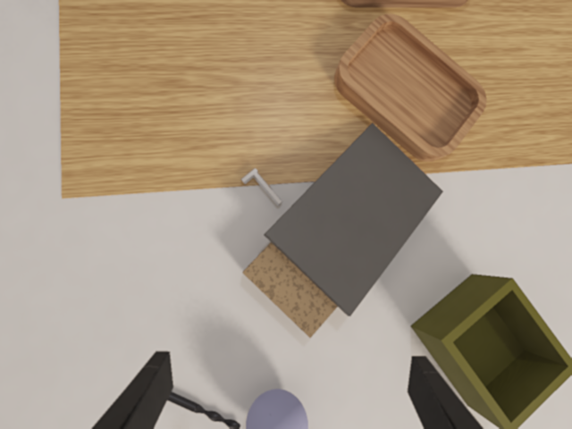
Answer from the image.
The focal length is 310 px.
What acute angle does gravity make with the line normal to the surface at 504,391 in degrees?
90 degrees
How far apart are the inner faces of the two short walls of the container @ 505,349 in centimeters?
7 cm
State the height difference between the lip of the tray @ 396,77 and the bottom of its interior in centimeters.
1 cm
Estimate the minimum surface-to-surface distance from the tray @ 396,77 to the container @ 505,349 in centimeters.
10 cm
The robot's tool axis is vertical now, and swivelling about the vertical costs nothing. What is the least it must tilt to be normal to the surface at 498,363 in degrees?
0 degrees
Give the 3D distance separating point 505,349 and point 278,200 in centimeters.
22 cm
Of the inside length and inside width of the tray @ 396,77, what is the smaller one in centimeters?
7 cm
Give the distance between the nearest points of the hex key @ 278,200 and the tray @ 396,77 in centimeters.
10 cm
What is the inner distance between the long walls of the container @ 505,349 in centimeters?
6 cm
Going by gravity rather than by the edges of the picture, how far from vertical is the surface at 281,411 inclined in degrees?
42 degrees
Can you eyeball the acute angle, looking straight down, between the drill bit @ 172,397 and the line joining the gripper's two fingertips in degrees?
25 degrees
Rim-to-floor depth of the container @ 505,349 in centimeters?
4 cm
